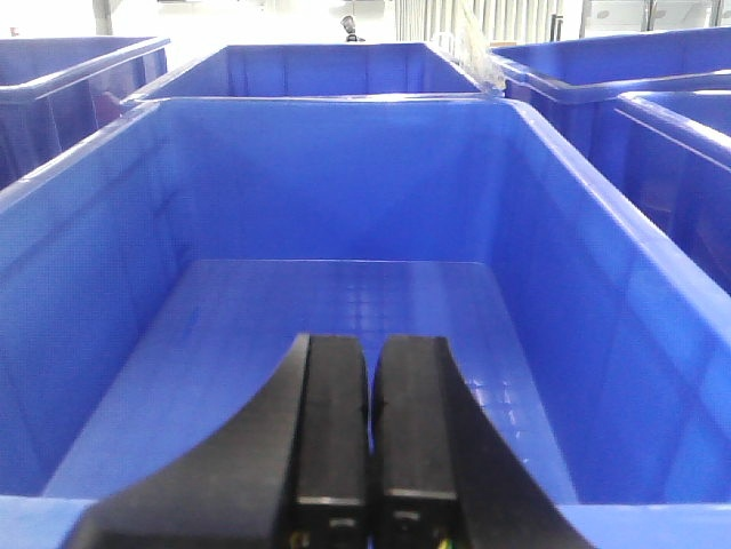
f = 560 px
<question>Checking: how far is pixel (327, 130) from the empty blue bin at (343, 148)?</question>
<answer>2.1 cm.</answer>
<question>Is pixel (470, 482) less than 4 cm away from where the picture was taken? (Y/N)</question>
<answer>N.</answer>
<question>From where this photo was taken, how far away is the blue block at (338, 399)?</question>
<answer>No blue block visible.</answer>
